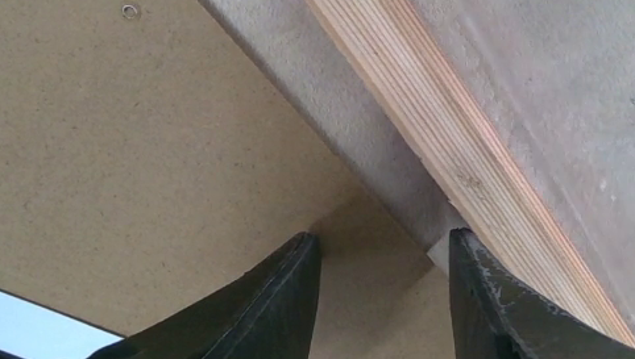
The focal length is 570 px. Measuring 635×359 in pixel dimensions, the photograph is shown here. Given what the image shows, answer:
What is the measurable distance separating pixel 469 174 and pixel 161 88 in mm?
79

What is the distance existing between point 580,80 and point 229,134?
0.09 m

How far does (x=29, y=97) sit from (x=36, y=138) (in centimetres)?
1.0

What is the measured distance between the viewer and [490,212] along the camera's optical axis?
0.14 m

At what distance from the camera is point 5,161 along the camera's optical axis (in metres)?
0.15

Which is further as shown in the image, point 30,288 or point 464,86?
point 30,288

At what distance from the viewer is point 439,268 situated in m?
0.16

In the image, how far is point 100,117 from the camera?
14.8 centimetres

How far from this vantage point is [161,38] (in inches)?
5.60

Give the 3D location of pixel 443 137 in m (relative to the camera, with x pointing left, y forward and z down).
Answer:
(-0.031, 0.136, -0.010)

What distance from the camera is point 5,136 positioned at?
150mm

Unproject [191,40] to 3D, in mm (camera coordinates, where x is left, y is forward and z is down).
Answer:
(30, 142, -34)

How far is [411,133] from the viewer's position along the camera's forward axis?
5.36 inches

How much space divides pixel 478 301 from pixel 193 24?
0.309 ft

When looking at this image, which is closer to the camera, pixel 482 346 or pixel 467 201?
pixel 482 346

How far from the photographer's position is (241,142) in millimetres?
149

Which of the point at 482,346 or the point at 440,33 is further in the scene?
the point at 440,33
